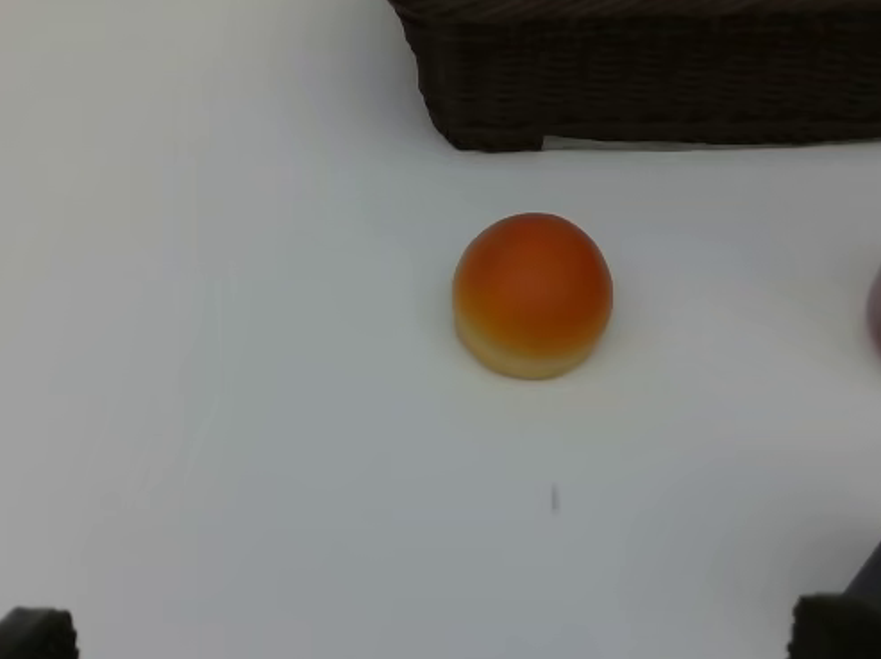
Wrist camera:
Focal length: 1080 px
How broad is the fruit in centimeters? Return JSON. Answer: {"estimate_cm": 6.4}
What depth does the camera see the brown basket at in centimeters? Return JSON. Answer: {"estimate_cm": 48.3}
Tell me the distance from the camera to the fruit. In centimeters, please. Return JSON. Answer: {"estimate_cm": 42.4}
